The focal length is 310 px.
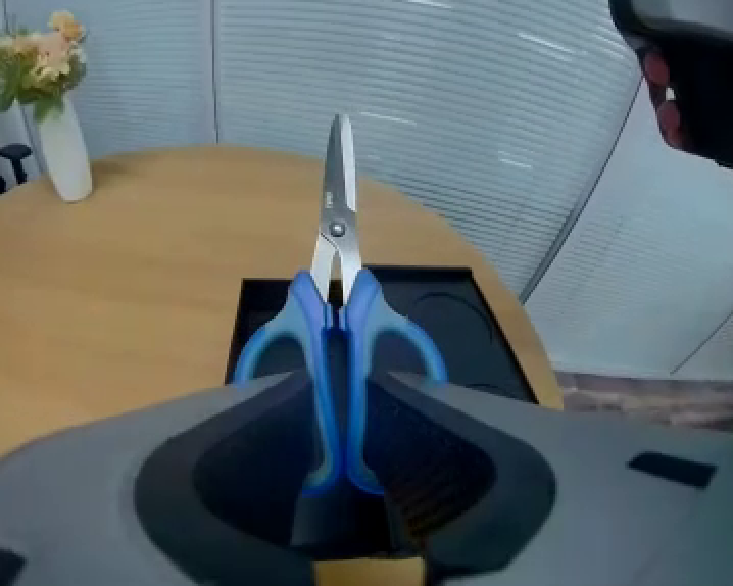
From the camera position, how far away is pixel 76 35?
0.233 metres

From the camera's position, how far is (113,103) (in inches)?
27.16

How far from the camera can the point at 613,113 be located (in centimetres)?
57.9

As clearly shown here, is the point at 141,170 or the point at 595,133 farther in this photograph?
the point at 595,133

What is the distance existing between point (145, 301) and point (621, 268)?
4.084 feet

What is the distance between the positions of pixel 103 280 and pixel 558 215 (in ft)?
3.414

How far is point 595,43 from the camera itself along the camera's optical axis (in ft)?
1.564

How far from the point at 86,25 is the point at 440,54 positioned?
1.089 meters

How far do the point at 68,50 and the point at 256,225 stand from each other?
1.347ft

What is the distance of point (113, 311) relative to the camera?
30.4 centimetres

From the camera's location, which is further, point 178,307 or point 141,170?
point 141,170

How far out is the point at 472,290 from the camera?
1.124 ft

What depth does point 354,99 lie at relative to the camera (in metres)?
0.658

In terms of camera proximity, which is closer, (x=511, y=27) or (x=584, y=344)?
(x=511, y=27)

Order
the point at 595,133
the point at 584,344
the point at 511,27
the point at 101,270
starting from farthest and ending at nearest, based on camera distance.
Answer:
the point at 584,344
the point at 595,133
the point at 511,27
the point at 101,270

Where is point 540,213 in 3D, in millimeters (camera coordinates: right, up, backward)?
(501, 209, -809)

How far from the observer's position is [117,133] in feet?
2.534

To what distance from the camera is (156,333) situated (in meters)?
0.304

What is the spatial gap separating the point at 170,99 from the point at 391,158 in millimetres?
683

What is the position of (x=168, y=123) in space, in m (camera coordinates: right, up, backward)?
(-0.612, 0.501, -0.735)

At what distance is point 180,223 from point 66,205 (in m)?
0.251

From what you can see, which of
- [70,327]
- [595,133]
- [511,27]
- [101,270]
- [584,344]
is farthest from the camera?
[584,344]

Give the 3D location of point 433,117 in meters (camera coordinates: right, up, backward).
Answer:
(0.175, 0.422, -0.668)
